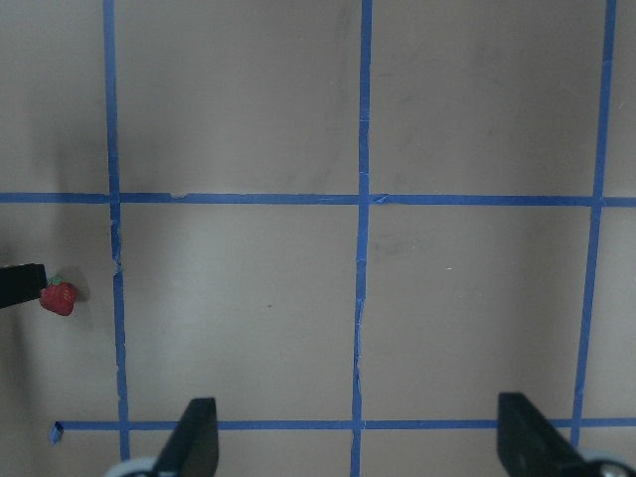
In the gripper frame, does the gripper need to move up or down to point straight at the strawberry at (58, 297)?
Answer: Move the gripper down.
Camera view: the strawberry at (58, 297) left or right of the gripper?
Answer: I'd say left.
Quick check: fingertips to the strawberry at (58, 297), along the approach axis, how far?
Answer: Something like 26.6 cm.
